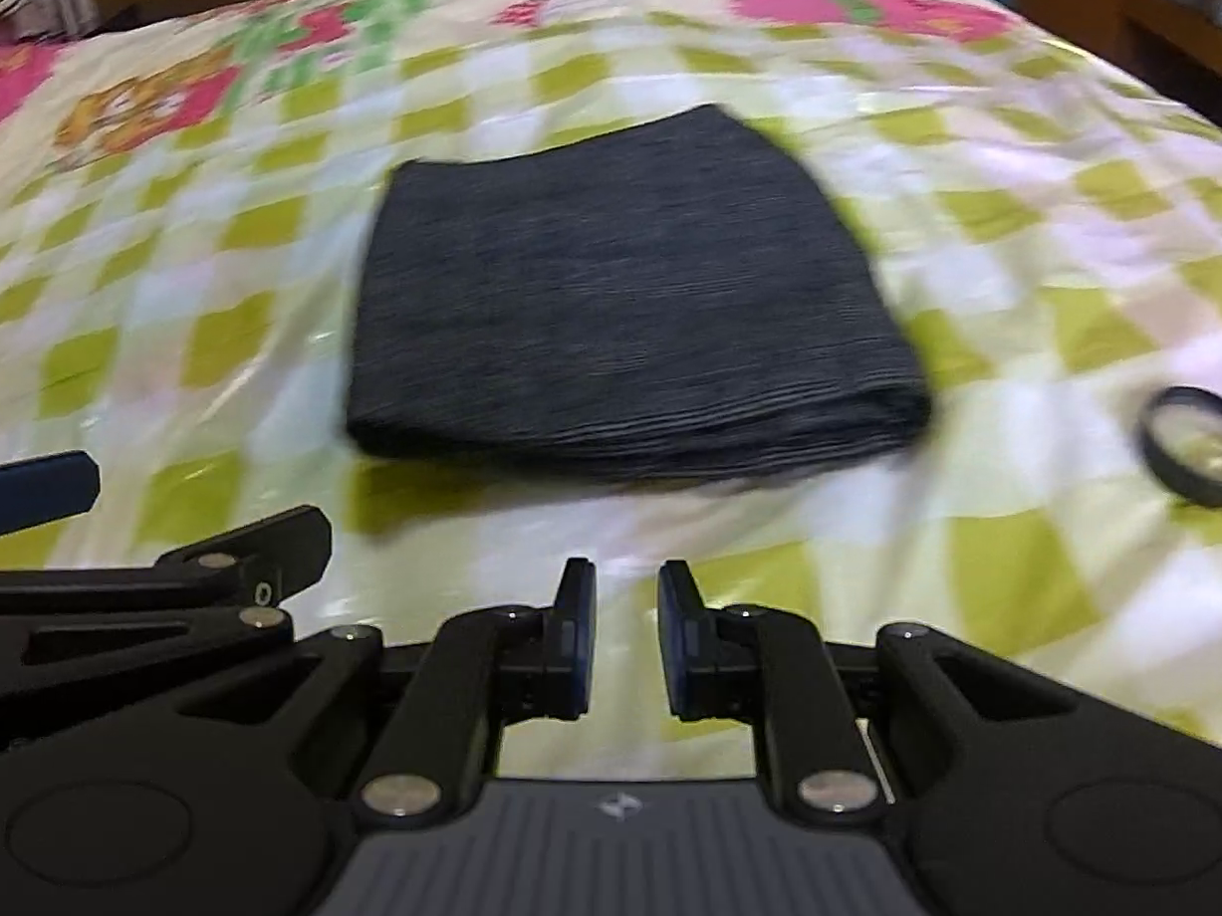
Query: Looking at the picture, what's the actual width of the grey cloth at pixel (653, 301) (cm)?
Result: 21
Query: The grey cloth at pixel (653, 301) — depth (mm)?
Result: 298
